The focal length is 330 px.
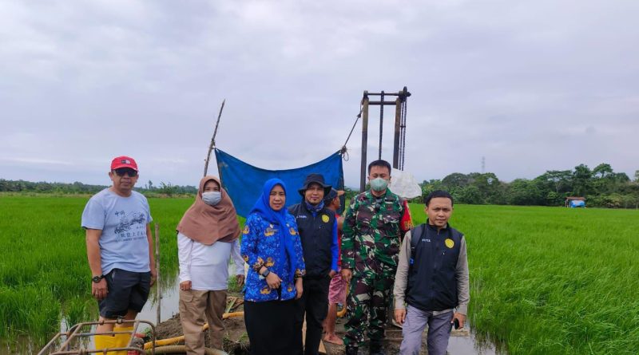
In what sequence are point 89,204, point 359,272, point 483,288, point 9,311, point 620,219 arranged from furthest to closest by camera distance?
point 620,219 > point 483,288 > point 9,311 > point 359,272 > point 89,204

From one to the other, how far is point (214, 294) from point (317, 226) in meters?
0.99

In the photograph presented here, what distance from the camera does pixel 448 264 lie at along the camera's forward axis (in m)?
2.37

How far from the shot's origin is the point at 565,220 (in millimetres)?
13883

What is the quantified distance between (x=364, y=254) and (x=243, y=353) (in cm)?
153

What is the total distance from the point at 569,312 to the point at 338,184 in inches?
124

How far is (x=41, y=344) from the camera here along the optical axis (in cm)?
336

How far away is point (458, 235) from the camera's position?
96.9 inches

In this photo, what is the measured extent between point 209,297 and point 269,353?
26.9 inches

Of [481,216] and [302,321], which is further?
[481,216]

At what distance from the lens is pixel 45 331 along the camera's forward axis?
3447 millimetres

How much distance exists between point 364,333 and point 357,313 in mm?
204

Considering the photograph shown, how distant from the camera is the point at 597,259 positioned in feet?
19.9

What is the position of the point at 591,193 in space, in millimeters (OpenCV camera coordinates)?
(33470, 1966, 41031)

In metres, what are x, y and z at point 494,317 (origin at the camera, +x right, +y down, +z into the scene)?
(2.07, 1.66, 3.95)

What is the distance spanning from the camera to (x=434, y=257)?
2.39m

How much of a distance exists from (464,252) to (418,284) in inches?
16.1

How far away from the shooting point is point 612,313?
3627 millimetres

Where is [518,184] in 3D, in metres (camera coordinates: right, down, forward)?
(25.72, 0.93, 43.03)

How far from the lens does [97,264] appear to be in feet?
7.77

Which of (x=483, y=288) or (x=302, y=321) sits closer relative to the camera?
(x=302, y=321)

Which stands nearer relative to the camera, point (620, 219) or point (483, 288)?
point (483, 288)

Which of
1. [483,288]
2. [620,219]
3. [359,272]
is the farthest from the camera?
[620,219]
